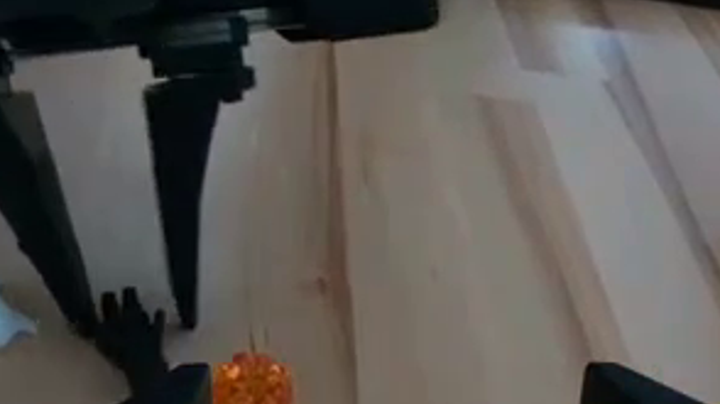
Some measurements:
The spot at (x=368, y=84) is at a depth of 35.9 cm.
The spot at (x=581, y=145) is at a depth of 35.4 cm.
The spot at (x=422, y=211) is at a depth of 29.9 cm.
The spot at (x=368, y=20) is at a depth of 19.6 cm.
